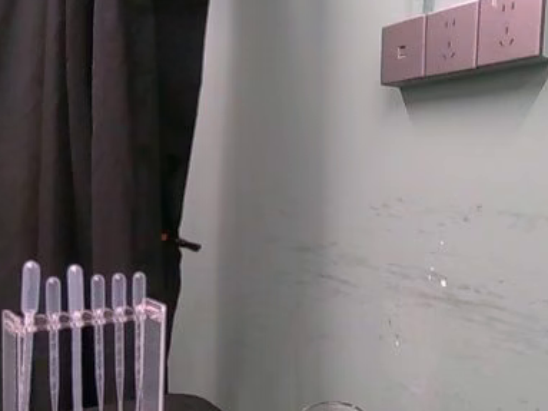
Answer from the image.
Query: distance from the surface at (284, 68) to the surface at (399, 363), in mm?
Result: 653
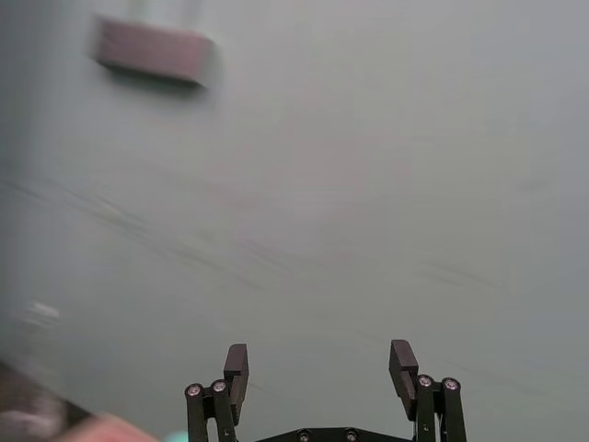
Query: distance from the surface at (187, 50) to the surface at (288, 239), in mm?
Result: 332
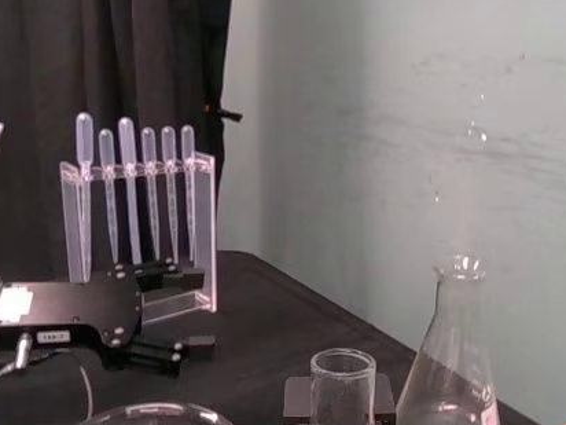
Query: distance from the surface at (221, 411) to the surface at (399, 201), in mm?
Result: 610
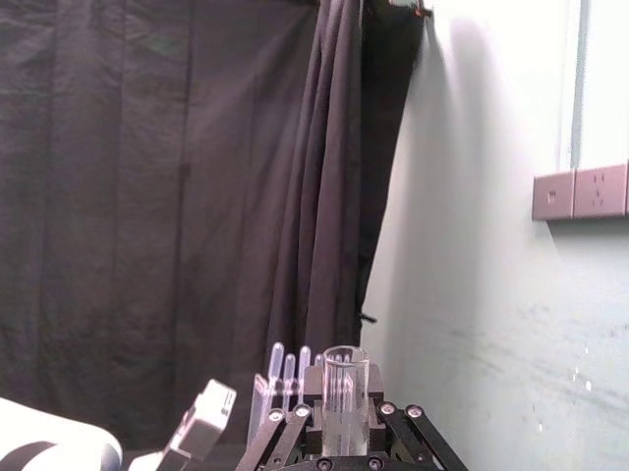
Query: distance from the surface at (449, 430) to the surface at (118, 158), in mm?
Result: 1228
